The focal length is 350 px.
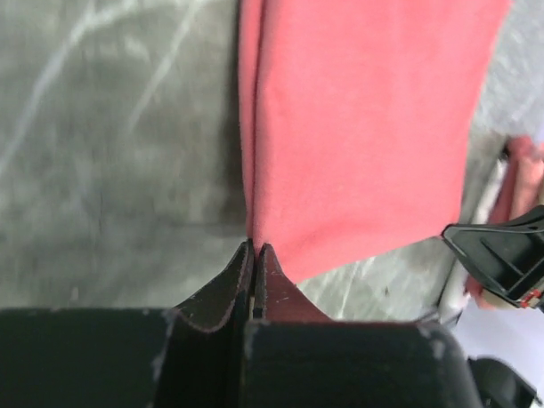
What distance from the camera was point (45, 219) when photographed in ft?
0.40

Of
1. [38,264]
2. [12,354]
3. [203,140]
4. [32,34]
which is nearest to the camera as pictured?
[12,354]

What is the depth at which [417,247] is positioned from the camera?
40.4 cm

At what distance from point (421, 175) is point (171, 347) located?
0.923 ft

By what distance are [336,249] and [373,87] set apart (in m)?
0.10

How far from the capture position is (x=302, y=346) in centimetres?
3.2

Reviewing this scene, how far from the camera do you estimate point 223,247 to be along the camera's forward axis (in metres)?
0.19

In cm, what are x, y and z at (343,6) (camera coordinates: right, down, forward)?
(3.6, -9.9, 17.5)

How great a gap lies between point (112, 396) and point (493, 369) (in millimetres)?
560

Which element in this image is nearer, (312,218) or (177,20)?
(177,20)

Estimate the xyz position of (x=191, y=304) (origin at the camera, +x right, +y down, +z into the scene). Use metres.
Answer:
(-0.019, 0.024, 0.082)

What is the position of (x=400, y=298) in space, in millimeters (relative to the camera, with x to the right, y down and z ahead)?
(158, 116, 425)

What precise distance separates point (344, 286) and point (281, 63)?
21.0cm

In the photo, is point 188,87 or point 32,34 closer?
point 32,34

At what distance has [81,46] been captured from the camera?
0.369ft

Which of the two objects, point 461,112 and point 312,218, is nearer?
point 312,218

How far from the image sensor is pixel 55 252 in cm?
12.9

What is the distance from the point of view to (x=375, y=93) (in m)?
0.21

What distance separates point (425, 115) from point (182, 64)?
0.654 feet

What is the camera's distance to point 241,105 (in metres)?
0.15

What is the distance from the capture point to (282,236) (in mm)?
178

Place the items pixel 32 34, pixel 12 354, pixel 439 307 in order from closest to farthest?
pixel 12 354 → pixel 32 34 → pixel 439 307

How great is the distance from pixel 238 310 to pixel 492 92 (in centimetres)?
43.5
